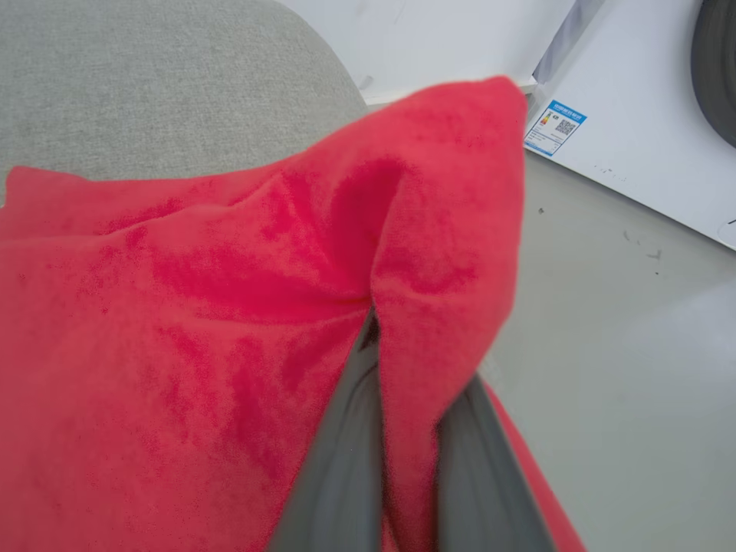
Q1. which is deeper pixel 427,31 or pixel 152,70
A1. Pixel 427,31.

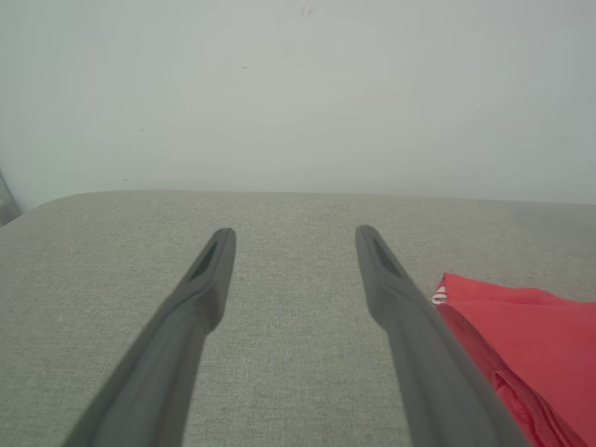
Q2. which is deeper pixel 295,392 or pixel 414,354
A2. Pixel 295,392.

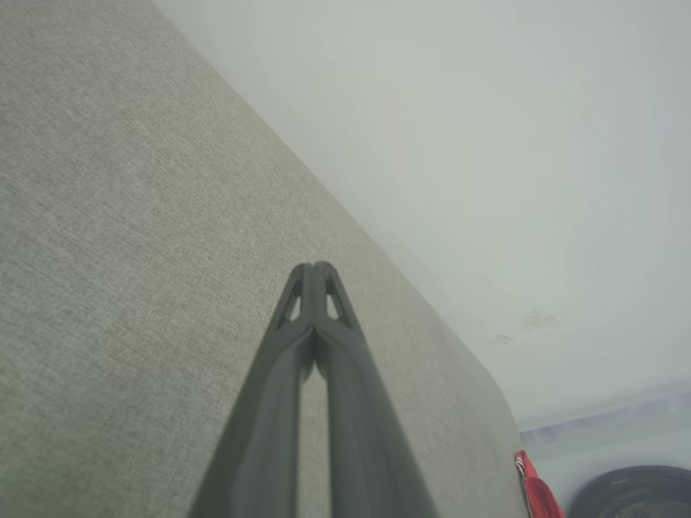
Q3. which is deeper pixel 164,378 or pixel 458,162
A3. Pixel 458,162.

